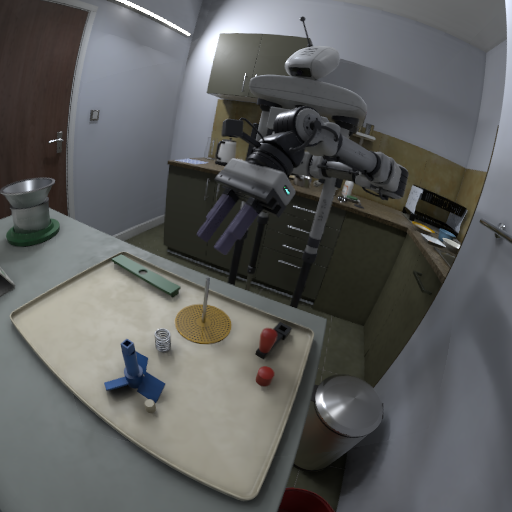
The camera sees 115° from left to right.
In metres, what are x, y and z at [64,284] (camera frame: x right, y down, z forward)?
(-0.357, 0.053, 0.381)

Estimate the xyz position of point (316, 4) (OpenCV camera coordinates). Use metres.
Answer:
(0.557, -2.314, 1.483)

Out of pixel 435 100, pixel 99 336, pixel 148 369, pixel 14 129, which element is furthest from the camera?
pixel 435 100

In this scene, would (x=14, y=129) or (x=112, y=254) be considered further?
(x=14, y=129)

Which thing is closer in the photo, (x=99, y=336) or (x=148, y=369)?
(x=148, y=369)

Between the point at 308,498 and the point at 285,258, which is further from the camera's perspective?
the point at 285,258

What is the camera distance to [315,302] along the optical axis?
1912 millimetres

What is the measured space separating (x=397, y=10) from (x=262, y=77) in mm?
1987

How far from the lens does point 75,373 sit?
0.818ft

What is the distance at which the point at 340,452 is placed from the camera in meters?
0.704

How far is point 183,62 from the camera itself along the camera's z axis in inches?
80.60

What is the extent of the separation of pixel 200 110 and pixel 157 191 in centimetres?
98.0

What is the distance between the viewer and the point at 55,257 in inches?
17.98

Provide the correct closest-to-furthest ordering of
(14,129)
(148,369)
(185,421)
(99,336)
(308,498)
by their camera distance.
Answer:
1. (185,421)
2. (148,369)
3. (99,336)
4. (308,498)
5. (14,129)

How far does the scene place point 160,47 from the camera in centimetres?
167.3

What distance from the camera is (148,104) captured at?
75.70 inches

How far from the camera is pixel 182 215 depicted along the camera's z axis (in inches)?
79.59

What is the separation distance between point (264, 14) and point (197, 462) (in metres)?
2.922

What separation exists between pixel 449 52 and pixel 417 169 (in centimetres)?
122.9

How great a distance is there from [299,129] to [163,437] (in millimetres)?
437

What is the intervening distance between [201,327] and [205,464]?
0.707 feet

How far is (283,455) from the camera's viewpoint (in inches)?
8.96

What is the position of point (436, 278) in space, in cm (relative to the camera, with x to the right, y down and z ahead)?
(79.0, 9.8, 92.1)
